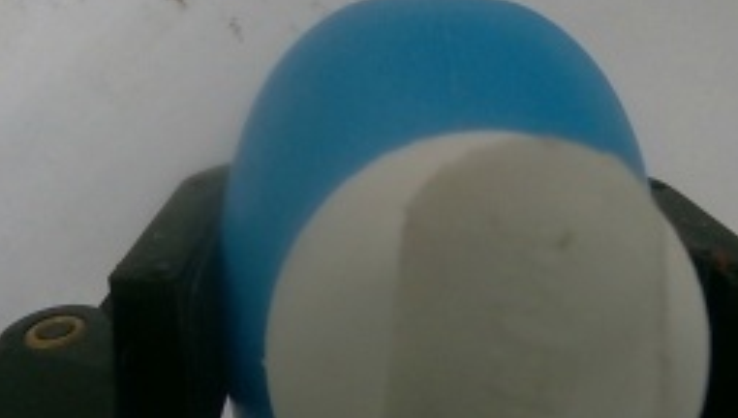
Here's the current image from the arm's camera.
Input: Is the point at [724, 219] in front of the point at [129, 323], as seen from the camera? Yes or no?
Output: No
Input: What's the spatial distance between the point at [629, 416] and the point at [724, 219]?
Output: ~208mm
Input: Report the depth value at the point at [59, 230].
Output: Maybe 234mm.
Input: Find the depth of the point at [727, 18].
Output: About 232mm.
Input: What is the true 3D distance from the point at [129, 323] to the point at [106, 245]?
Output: That's roughly 177mm.
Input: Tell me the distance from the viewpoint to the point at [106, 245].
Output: Roughly 235mm.
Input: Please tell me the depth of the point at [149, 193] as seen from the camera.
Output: It's 233mm away.
